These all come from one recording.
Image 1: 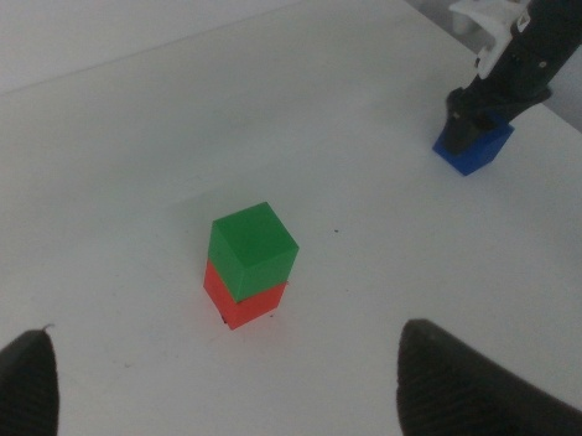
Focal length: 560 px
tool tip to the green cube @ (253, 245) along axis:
284 mm.
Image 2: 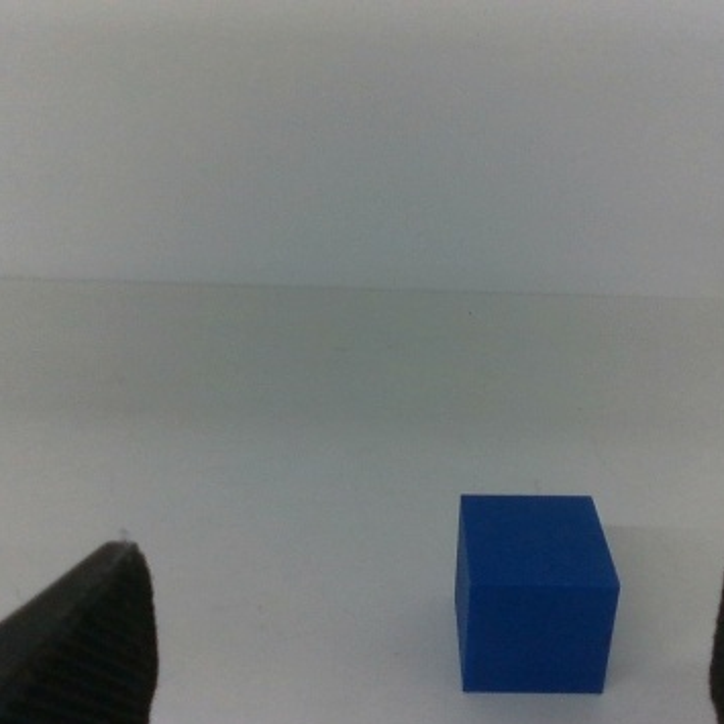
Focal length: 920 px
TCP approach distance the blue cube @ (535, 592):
160 mm.
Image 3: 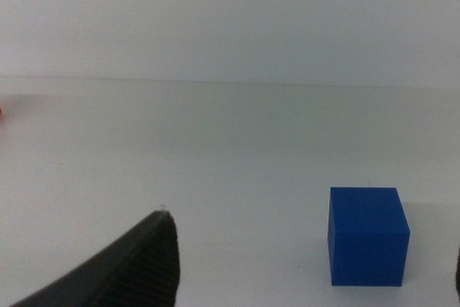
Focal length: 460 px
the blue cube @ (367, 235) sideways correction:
42 mm to the right.
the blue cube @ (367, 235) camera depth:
303 mm.
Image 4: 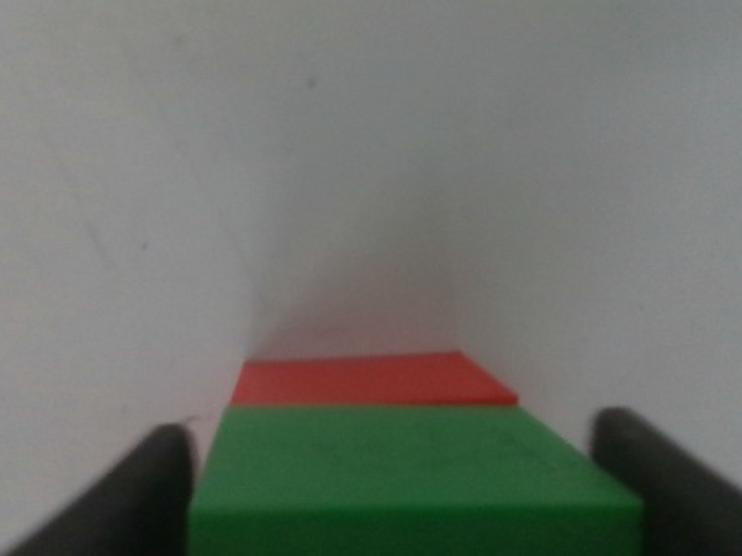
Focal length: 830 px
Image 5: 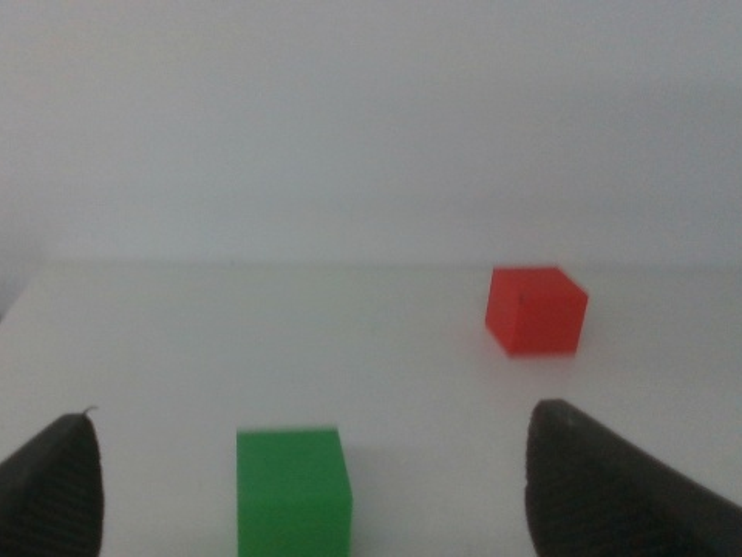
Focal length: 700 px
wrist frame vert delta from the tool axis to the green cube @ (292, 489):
128 mm down.
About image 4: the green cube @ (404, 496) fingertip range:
23 mm.
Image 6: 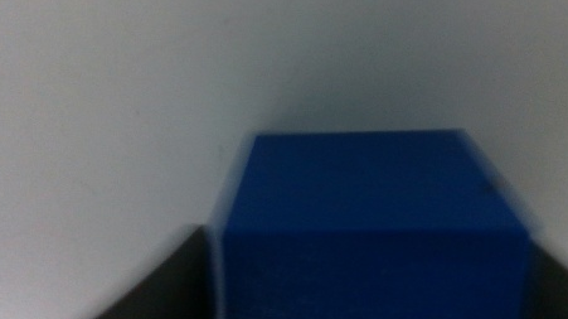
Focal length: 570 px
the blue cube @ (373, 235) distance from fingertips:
30 mm.
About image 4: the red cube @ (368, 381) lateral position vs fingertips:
5 mm to the left.
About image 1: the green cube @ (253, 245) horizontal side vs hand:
Right.
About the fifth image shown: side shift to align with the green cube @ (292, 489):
4 mm to the left.
